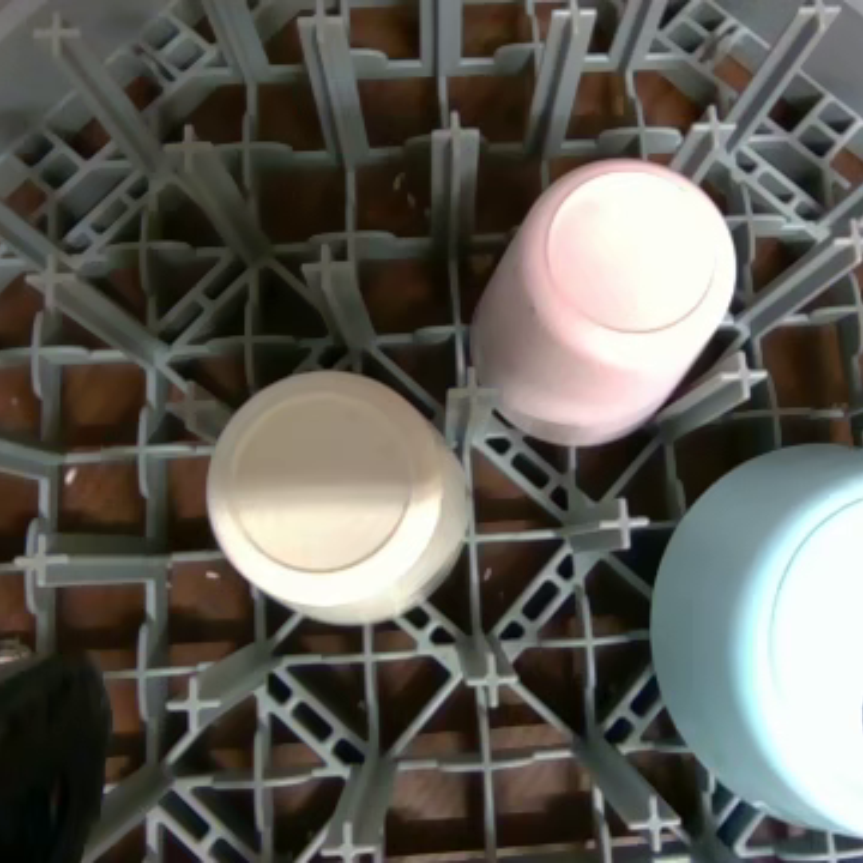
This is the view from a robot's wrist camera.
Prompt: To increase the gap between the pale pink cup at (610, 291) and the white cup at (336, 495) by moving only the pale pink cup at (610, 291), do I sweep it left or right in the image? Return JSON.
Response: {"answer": "right"}

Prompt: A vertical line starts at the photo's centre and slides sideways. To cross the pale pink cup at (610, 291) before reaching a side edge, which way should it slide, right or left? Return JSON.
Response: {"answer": "right"}

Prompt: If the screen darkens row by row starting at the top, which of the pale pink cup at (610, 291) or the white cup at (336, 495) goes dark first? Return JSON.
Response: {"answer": "the pale pink cup"}

